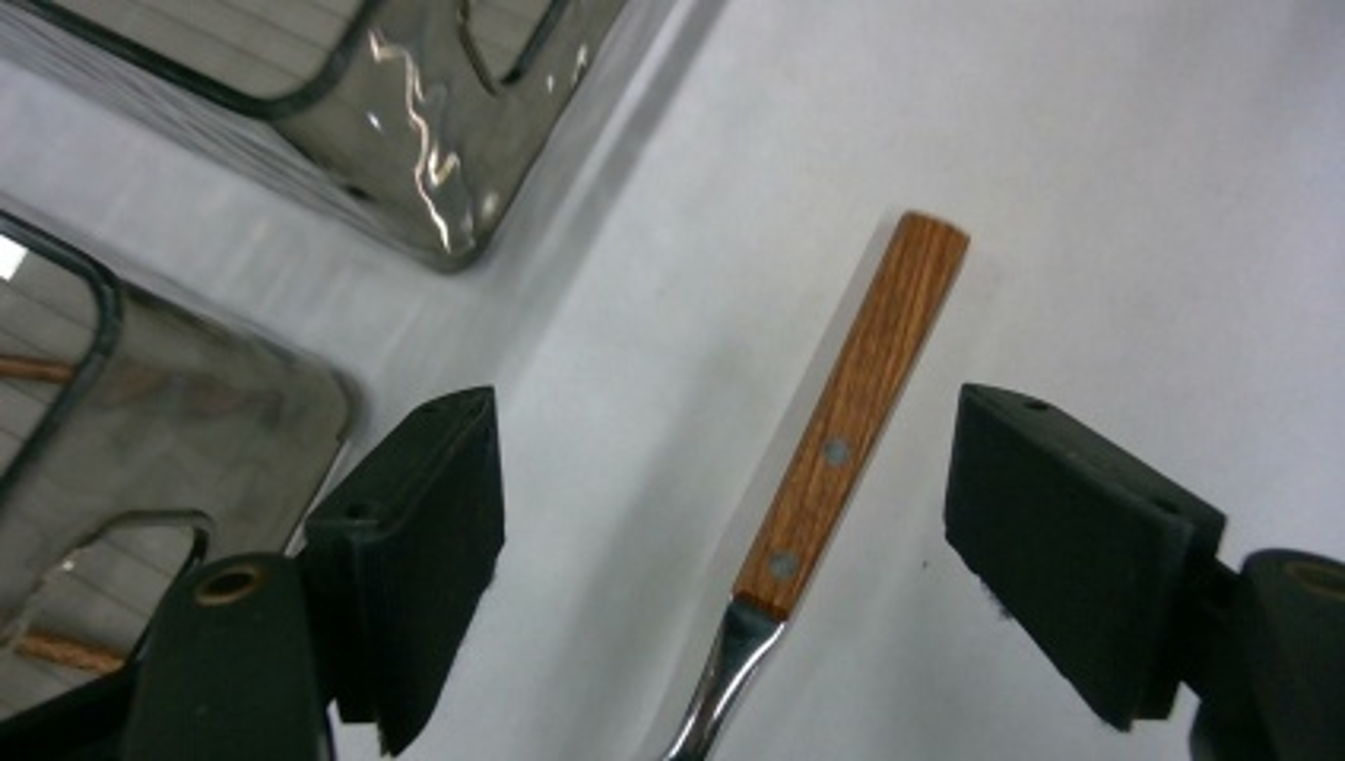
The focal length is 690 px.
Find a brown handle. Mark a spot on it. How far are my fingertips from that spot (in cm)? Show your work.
Where the fingertips would meet: pixel (730, 426), depth ≈ 11.4 cm
Brown handle: pixel (921, 261), depth ≈ 15.7 cm
Forward = object depth − fingertip depth = 15.7 − 11.4 = 4.3 cm
Right of the fingertips ≈ 4.7 cm
Down from the fingertips ≈ -3.5 cm
Distance = √(forward² + right² + down²) = √(4.3² + 4.7² + (-3.5)²) = 7.3 cm
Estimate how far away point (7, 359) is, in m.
0.171
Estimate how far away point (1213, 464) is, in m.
0.156
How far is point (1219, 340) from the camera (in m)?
0.161
